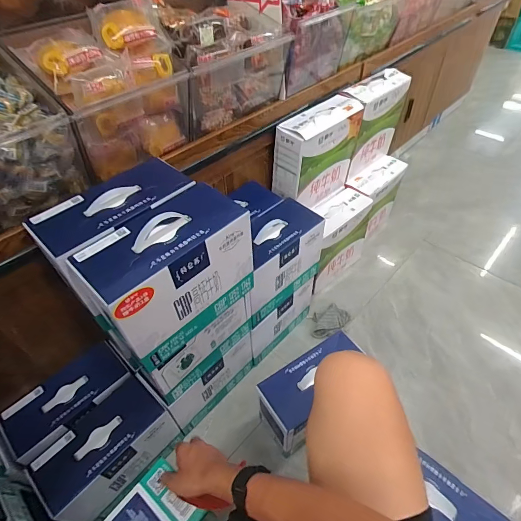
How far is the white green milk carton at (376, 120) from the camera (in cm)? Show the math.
Edges: (379, 71), (346, 182)
Actual size ≈ 38.1 cm
Size in the image = √((379 − 346)² + (182 − 71)²) = 116 px
Focal length ≈ 350 px
Distance = focal length × actual size ÷ size in the image = 350 × 38.1 ÷ 116 = 115.0 cm
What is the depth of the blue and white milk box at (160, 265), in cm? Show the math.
Edges: (104, 313), (249, 212)
Actual size ≈ 31.9 cm
Size in the image = √((249 − 104)² + (313 − 212)²) = 177 px
Distance = focal length × actual size ÷ size in the image = 350 × 31.9 ÷ 177 = 63.1 cm
